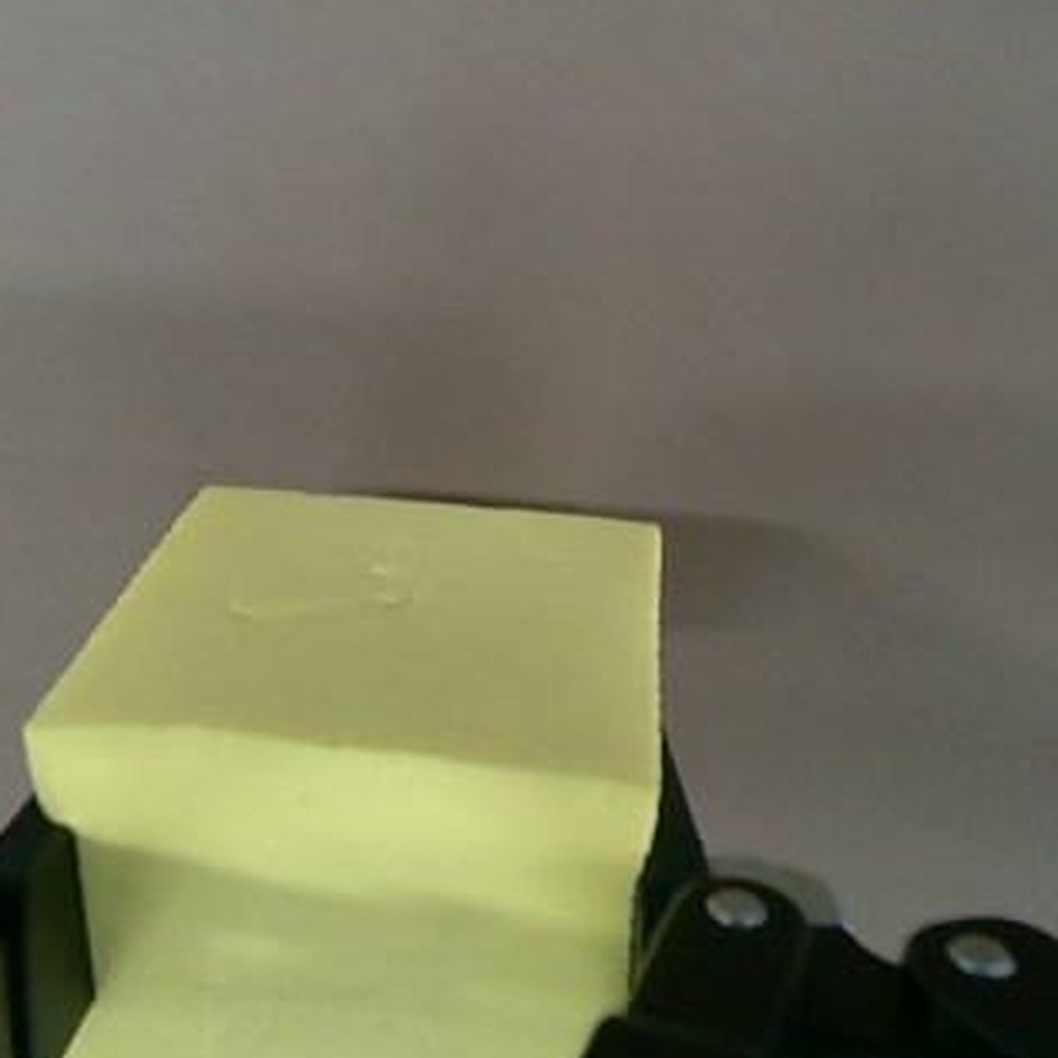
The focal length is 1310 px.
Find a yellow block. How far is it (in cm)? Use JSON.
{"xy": [347, 750], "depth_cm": 11.9}
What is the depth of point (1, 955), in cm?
11.7
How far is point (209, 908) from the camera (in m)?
0.127
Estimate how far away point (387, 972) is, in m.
0.127
